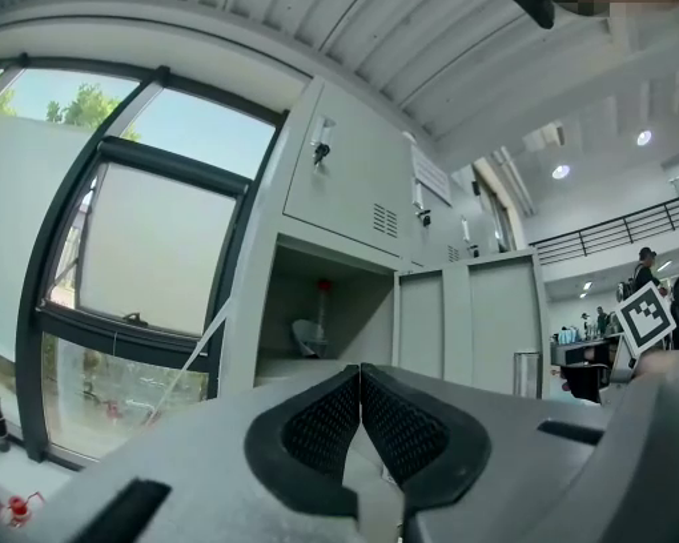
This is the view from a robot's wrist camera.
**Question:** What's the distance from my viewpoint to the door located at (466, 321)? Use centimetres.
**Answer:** 29 centimetres

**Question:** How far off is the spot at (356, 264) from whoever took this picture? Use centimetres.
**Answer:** 37 centimetres

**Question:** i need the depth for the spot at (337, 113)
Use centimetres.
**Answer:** 40 centimetres

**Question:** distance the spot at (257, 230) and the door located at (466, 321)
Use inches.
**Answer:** 14 inches

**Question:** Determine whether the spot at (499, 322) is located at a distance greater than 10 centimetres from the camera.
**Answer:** yes

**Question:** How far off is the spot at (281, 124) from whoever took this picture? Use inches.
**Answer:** 44 inches

